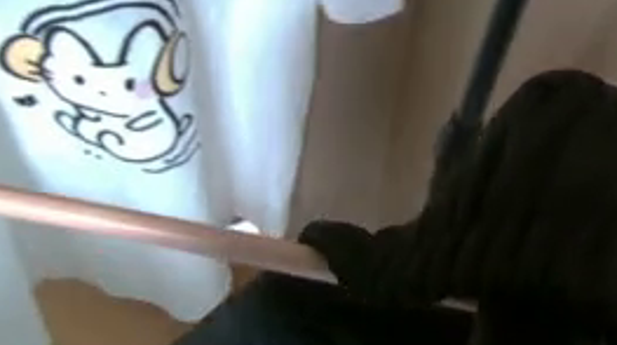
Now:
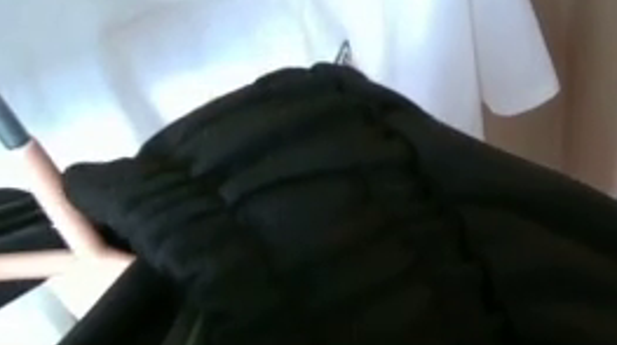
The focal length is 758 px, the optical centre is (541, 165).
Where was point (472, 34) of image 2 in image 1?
out of view
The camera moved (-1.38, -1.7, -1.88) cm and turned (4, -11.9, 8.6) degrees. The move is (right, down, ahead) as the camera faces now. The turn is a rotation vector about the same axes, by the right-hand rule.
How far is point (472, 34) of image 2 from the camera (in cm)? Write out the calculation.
Same point in image 1: out of view, so can't triangulate
Depth ≈ 70.8 cm
